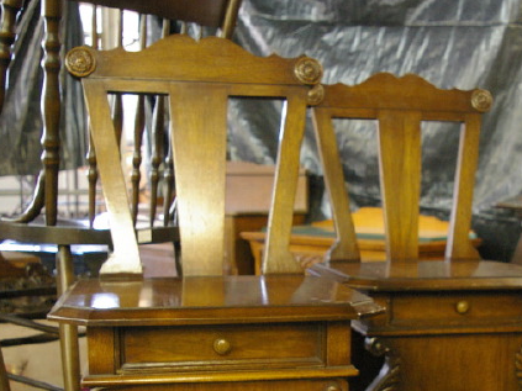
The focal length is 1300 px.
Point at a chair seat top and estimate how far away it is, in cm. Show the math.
Pixel: (211, 300)
Endpoints: (56, 305), (379, 305)
Size in pixels = 379 − 56 = 323 px
True size ≈ 47.0 cm
Distance from the camera = focal length × true size ÷ size in pixels = 1300 × 47.0 ÷ 323 = 189.2 cm
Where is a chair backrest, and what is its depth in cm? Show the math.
Pixel: (196, 138)
Endpoints: (167, 37), (223, 269)
Size in pixels = √((223 − 167)² + (269 − 37)²) = 239 px
True size ≈ 40.0 cm
Distance from the camera = focal length × true size ÷ size in pixels = 1300 × 40.0 ÷ 239 = 217.6 cm
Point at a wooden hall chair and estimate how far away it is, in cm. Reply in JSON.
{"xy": [214, 371], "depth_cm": 186.9}
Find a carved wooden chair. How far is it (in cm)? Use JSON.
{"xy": [436, 318], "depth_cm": 223.4}
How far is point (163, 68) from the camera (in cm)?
213.4
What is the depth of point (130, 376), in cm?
183.7
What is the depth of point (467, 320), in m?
2.25
